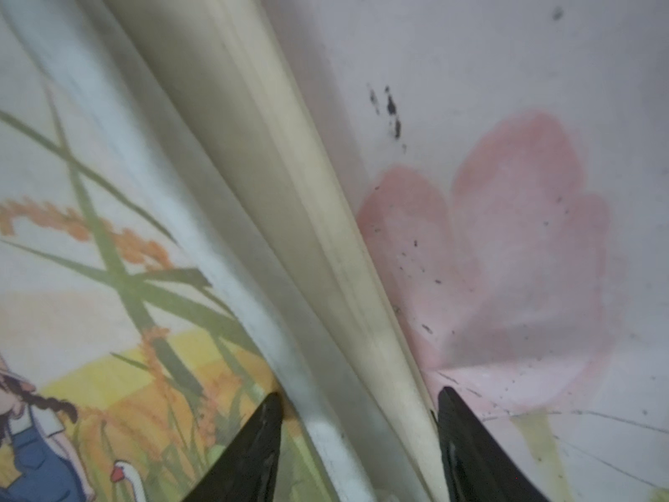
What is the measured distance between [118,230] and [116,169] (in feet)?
0.063

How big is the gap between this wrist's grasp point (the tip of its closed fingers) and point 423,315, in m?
0.036

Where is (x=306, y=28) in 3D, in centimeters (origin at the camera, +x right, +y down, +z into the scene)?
(-0.7, -5.4, 7.3)

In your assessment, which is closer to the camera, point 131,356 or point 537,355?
point 537,355

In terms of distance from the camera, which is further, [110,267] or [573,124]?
[110,267]

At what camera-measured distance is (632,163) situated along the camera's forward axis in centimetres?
6.4

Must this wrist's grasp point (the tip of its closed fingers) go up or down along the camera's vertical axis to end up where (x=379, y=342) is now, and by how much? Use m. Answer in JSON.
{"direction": "up", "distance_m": 0.019}

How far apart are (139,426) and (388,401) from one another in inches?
4.51

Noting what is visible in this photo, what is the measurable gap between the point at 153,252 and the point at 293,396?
6.6cm

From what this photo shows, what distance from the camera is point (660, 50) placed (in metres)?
0.055

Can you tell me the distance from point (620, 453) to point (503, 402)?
1.79 inches

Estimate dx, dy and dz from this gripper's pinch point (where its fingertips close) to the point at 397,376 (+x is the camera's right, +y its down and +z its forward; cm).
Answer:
(1.4, -0.6, 0.6)

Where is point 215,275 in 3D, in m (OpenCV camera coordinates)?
(-0.036, 0.007, 0.089)

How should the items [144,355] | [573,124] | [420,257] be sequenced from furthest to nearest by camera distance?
1. [144,355]
2. [420,257]
3. [573,124]

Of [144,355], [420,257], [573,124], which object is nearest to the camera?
[573,124]

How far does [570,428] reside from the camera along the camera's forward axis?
99 millimetres

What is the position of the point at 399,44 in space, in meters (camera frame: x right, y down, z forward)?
(0.016, -0.049, 0.069)

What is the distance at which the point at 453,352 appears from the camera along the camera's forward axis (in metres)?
0.100

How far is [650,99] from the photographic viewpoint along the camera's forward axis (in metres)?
0.059

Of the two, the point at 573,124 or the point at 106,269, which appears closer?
the point at 573,124

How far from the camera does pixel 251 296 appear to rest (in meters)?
0.091

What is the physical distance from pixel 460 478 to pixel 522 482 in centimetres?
2.6

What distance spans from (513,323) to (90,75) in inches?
5.25

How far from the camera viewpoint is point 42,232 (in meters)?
0.101

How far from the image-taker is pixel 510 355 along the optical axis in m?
0.094

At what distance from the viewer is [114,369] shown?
0.407ft

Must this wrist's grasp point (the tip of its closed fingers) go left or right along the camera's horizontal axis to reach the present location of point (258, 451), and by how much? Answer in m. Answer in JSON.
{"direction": "left", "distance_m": 0.028}
